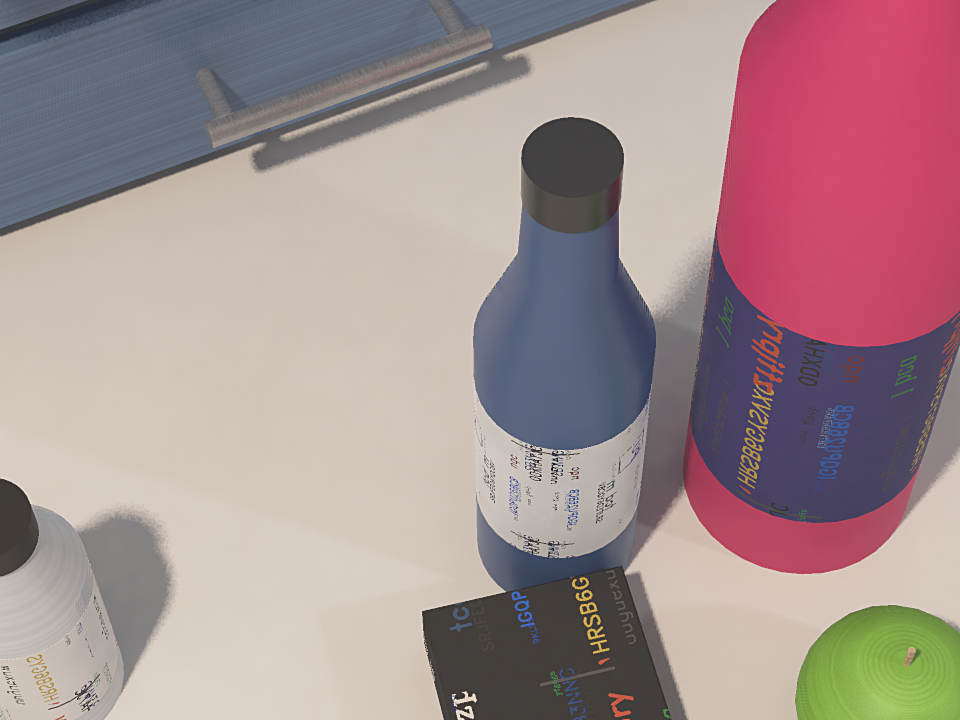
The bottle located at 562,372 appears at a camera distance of 67 cm.
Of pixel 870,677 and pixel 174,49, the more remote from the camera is pixel 174,49.
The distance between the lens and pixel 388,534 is 81 cm.
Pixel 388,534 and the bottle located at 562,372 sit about 17 cm from each other.
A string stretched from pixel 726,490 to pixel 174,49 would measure 28 cm.
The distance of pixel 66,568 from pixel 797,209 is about 27 cm.
